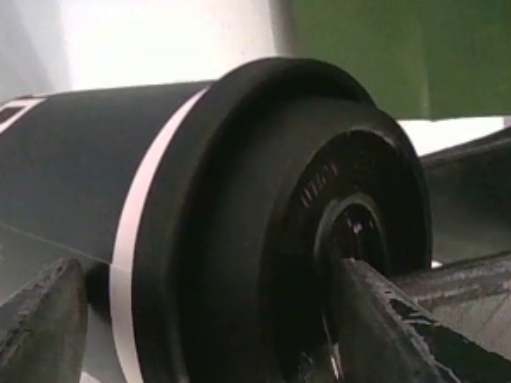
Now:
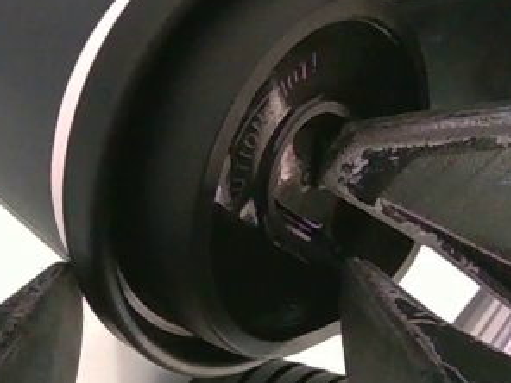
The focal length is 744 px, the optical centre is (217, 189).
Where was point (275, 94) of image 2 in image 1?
moved
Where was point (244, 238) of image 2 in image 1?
moved
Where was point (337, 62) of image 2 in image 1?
moved
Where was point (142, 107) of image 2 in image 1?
moved
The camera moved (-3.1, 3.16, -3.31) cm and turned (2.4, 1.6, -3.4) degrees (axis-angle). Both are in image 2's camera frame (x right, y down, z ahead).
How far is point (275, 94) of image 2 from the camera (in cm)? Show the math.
Match in image 1: it moved, so can't triangulate
Estimated depth ≈ 12.3 cm
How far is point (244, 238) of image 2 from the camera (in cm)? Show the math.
Match in image 1: it moved, so can't triangulate
Estimated depth ≈ 12.9 cm
